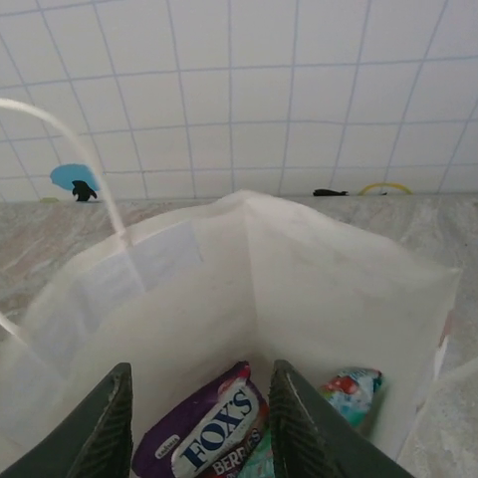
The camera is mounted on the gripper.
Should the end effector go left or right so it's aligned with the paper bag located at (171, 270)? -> Left
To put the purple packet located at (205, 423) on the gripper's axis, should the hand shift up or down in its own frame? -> Down
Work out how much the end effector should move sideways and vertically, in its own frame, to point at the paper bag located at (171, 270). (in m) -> Left by 0.017 m and down by 0.049 m
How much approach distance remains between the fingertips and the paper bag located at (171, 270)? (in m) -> 0.138 m
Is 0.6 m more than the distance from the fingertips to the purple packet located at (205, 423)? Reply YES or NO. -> YES
